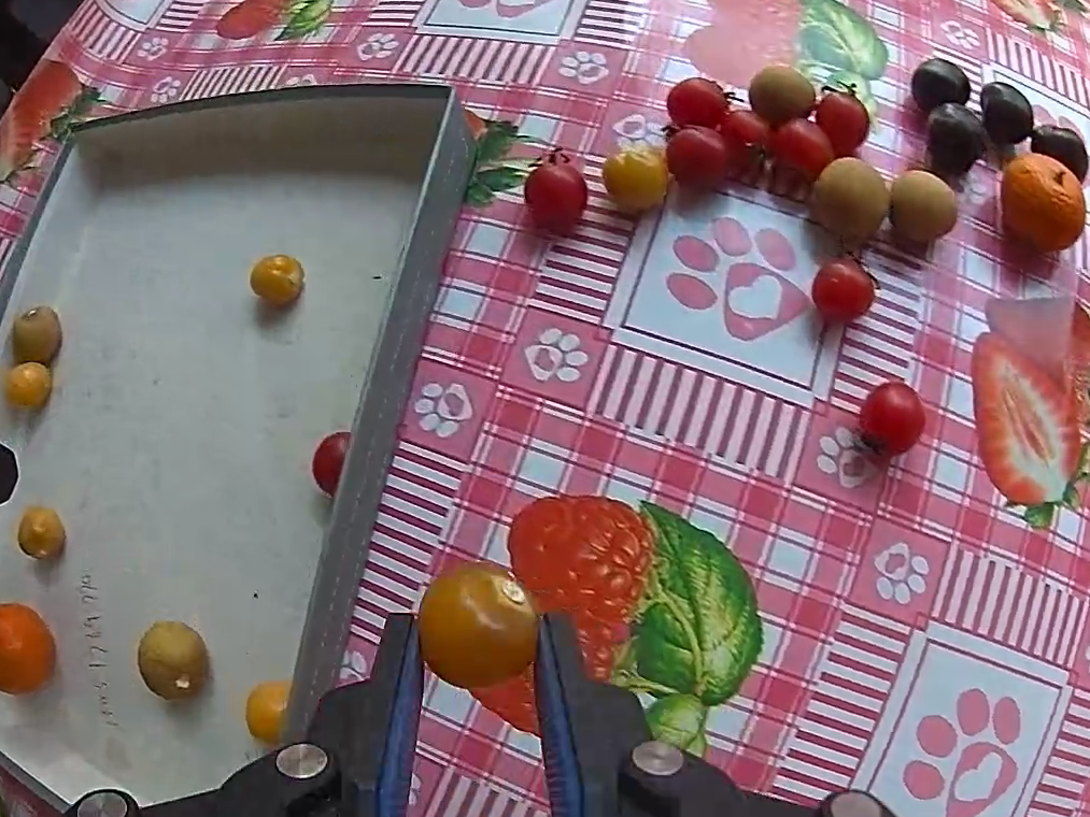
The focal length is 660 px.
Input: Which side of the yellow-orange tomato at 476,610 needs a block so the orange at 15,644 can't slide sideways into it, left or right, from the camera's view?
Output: left
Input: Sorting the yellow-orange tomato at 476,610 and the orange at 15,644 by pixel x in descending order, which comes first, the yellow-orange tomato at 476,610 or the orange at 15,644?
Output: the yellow-orange tomato
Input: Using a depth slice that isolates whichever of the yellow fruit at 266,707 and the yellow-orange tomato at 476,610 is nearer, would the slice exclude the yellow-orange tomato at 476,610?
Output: no
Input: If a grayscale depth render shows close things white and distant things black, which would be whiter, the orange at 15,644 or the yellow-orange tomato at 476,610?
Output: the yellow-orange tomato
